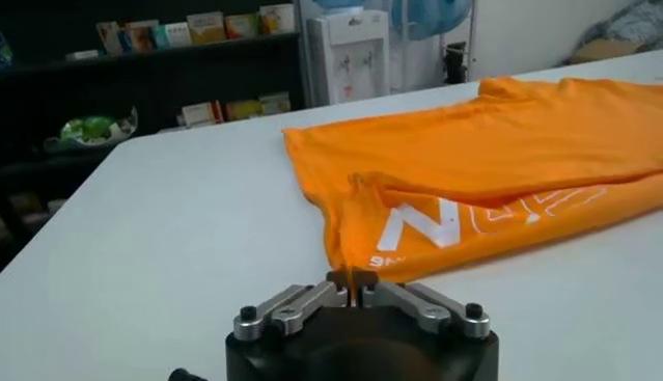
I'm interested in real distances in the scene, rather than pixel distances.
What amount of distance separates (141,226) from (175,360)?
0.566 ft

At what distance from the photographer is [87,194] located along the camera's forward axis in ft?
1.323

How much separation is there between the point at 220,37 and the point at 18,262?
58.44 inches

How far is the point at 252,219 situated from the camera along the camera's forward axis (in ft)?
1.040

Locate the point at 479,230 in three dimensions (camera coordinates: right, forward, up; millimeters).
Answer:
(113, 258, -31)

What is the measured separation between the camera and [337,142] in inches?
17.36

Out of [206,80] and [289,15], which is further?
[206,80]

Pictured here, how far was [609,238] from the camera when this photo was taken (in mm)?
244

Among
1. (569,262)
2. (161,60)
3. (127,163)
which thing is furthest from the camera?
(161,60)

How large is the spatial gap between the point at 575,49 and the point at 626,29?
0.248 metres

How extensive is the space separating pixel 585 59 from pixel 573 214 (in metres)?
2.320

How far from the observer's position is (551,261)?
0.232 m

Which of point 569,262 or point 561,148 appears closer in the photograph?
point 569,262

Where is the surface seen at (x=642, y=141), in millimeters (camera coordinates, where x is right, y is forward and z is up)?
(336, 362, 52)

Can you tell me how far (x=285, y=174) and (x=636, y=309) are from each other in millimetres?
313

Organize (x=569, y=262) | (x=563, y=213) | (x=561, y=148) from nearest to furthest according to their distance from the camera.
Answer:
(x=569, y=262), (x=563, y=213), (x=561, y=148)

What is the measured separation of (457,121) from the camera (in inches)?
18.36

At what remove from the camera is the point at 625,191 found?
27.0cm

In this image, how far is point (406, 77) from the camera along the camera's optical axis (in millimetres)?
1955

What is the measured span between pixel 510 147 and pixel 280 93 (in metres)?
1.512

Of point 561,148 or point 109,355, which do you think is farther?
point 561,148

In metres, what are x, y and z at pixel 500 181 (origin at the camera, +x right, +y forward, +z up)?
(0.161, 0.322, 0.009)

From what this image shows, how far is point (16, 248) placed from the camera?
157.2 centimetres
